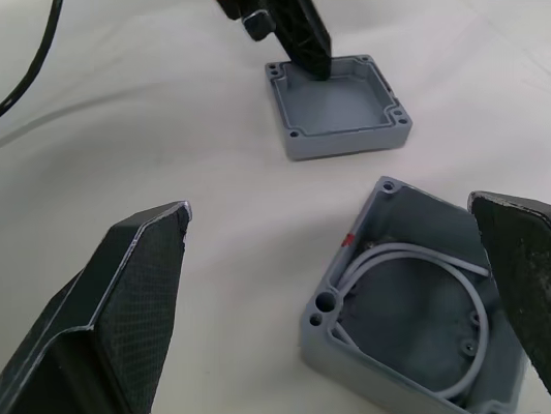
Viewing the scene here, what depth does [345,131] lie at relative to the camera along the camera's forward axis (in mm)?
224

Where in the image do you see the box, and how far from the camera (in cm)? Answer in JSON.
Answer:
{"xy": [421, 317], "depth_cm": 17.7}

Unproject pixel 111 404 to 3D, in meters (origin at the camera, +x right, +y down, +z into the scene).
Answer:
(-0.027, 0.032, 0.067)

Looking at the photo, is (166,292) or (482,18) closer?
(166,292)

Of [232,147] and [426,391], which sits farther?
[232,147]

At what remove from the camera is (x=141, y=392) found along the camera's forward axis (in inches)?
2.88

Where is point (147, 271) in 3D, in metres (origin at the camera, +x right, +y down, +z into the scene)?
(-0.024, 0.012, 0.078)

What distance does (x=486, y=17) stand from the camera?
1.073 feet

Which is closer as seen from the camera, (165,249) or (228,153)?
(165,249)

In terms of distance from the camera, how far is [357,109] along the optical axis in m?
0.251

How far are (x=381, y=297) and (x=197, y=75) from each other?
0.188 meters

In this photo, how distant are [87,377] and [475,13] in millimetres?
382

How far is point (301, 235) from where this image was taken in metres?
0.206

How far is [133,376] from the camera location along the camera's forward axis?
0.071 metres

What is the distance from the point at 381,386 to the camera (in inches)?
5.53

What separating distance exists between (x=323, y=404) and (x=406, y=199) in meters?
0.094

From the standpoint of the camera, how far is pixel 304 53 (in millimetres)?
250

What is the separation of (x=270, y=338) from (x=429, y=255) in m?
0.082
